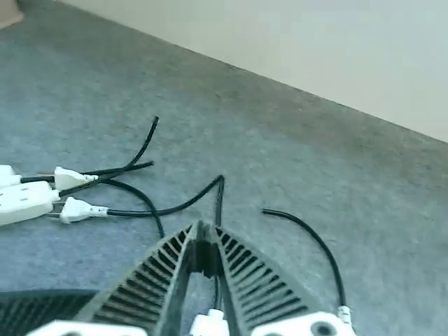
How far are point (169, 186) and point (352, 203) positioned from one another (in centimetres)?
19.5

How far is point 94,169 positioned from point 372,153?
322 millimetres

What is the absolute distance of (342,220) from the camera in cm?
32.7

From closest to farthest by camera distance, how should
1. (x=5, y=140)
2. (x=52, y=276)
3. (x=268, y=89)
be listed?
(x=52, y=276), (x=5, y=140), (x=268, y=89)

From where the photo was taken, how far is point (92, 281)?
26.1 centimetres

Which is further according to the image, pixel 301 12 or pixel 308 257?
pixel 301 12

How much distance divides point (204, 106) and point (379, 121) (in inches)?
9.34

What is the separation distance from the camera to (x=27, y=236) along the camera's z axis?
0.907ft

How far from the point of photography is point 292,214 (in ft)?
1.064

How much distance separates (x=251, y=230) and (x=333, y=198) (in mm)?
102

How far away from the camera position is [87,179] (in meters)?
0.311

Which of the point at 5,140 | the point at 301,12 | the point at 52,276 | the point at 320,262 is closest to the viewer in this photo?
the point at 52,276

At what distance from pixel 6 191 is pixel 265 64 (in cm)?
34.8

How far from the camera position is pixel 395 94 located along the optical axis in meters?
0.407

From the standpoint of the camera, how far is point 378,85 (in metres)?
0.408

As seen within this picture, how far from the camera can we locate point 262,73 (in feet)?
1.534

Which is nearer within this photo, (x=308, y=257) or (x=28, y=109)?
(x=308, y=257)

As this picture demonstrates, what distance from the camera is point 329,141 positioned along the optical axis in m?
0.395

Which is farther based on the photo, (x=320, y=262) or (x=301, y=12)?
(x=301, y=12)

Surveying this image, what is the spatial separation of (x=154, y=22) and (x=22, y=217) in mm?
343

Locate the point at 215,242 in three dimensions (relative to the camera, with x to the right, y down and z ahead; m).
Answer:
(-0.006, 0.025, 0.105)

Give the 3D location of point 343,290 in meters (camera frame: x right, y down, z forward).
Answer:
(0.098, 0.108, 0.280)

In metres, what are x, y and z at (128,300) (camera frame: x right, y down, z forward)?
(-0.027, 0.035, 0.083)
